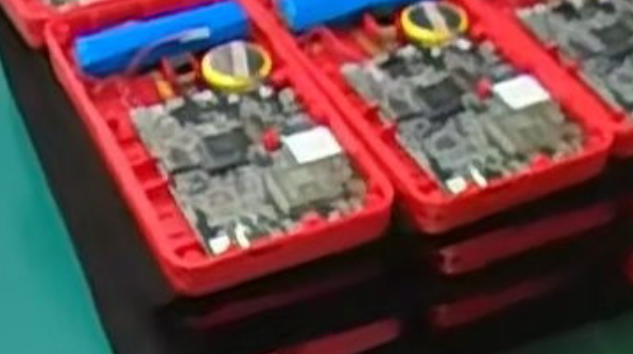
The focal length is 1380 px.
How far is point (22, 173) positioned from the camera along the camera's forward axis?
0.895 metres

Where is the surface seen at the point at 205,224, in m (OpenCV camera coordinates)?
(-0.028, 0.012, 0.351)

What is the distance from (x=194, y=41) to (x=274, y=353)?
93 mm

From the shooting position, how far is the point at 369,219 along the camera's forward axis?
1.146 ft

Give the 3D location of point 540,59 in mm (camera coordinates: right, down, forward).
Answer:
(65, -34, 400)

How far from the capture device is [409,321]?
15.35 inches

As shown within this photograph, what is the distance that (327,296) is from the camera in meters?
0.374

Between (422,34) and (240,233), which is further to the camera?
(422,34)

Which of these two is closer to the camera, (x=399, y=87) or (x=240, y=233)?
(x=240, y=233)

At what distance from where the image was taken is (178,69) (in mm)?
398

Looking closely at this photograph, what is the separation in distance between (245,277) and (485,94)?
9.2 centimetres

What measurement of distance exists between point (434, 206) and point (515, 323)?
0.068 metres

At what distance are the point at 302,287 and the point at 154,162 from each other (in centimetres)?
5.2

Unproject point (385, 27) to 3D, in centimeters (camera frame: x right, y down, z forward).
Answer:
(2.1, -4.5, 41.1)

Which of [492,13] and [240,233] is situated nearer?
[240,233]

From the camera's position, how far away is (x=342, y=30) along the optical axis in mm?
412

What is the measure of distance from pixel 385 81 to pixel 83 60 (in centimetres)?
8.8

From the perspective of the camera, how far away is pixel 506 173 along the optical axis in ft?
1.203

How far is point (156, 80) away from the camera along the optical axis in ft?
1.302

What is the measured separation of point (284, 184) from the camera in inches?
14.32

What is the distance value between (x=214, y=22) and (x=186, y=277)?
0.093 metres
